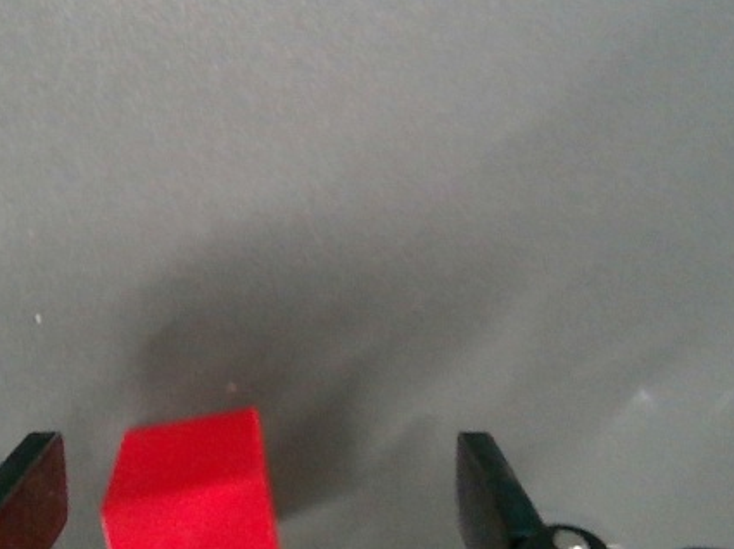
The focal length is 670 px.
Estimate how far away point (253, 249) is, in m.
0.162
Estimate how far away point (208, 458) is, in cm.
14.2
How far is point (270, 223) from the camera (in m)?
0.162
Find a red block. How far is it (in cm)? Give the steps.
Position in the image: (189, 517)
Opposite edges: (107, 540), (272, 514)
Apparent size = sqrt((272 - 107)^2 + (540 - 514)^2) = 167 px
True size ≈ 3.2 cm
Distance from the camera = focal length * true size / apparent size = 670 * 3.2 / 167 = 12.8 cm
